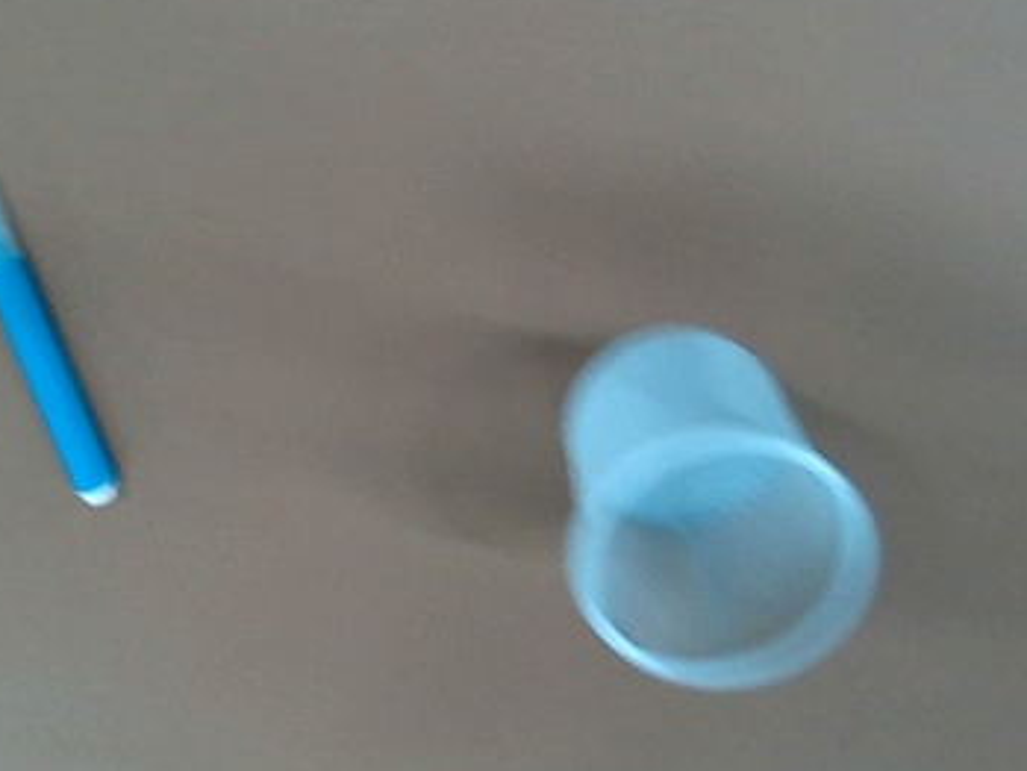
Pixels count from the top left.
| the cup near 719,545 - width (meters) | 0.086 |
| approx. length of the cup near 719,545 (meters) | 0.134 |
